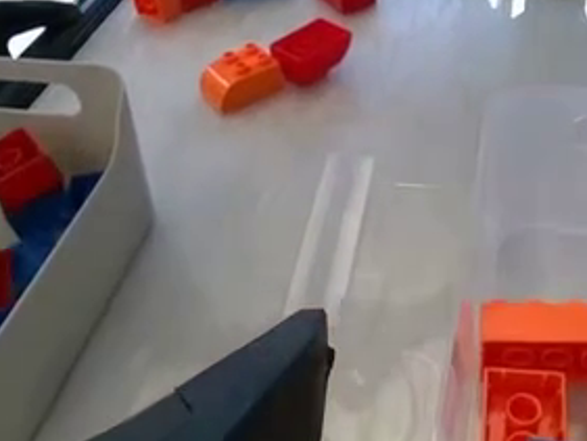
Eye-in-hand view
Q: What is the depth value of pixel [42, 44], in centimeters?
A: Along the camera's viewing axis, pixel [42, 44] is 51.9 cm out.
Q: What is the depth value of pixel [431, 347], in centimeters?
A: Along the camera's viewing axis, pixel [431, 347] is 30.5 cm out.
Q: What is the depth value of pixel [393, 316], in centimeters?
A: Along the camera's viewing axis, pixel [393, 316] is 32.0 cm out.
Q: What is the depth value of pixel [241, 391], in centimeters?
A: Along the camera's viewing axis, pixel [241, 391] is 7.8 cm out.
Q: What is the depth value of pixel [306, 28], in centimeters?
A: Along the camera's viewing axis, pixel [306, 28] is 47.3 cm out.
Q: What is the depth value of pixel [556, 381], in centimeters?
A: Along the camera's viewing axis, pixel [556, 381] is 25.0 cm out.
